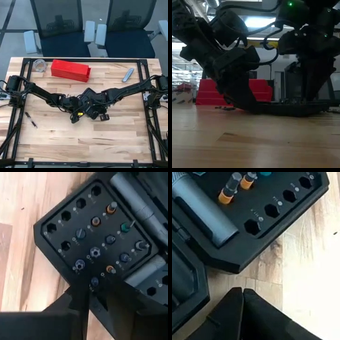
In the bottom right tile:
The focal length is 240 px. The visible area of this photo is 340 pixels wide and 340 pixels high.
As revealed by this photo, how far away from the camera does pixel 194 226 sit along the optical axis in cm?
10.0

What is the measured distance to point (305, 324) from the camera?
129 millimetres

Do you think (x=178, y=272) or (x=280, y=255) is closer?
(x=178, y=272)

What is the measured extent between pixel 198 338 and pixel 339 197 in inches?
5.92

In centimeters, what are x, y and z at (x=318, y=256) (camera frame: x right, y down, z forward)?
(3.6, 0.0, 15.0)

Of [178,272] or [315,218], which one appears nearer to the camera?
[178,272]

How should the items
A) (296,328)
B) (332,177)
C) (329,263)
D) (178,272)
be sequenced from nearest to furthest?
1. (296,328)
2. (178,272)
3. (329,263)
4. (332,177)

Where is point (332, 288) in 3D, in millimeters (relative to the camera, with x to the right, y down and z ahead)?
(42, 19, 146)

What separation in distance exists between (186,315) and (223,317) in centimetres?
2.2

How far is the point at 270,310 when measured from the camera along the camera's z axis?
82 millimetres

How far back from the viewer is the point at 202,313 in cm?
10.6

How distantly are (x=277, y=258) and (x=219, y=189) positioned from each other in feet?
0.162

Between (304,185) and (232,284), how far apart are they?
0.069m

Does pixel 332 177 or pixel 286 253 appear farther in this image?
pixel 332 177

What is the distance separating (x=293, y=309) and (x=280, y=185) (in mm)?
65

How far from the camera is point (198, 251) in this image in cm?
9.8

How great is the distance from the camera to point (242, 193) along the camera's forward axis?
0.389 ft

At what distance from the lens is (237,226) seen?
111 mm

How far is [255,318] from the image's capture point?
7.8 cm

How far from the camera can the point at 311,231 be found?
0.155m

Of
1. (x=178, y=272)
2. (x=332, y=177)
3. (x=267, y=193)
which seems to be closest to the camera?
(x=178, y=272)

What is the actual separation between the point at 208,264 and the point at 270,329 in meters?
0.044

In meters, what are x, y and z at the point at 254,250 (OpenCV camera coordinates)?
(-0.001, -0.002, 0.109)
